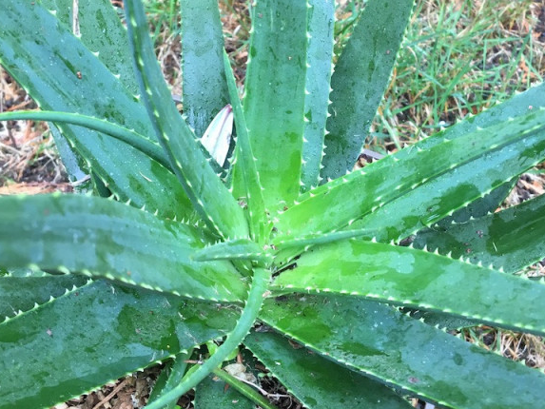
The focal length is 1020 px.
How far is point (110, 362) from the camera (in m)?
0.77
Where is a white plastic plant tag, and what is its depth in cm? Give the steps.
Position in the image: (219, 135)
Edge pixels: (214, 160), (225, 106)
Size in the image = sqrt((225 - 214)**2 + (160 - 106)**2) = 55 px
True size ~ 5.1 cm
Distance from the camera = focal length * true size / size in the image = 1020 * 5.1 / 55 = 94.6 cm
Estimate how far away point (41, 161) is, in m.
1.19
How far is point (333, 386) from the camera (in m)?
0.82
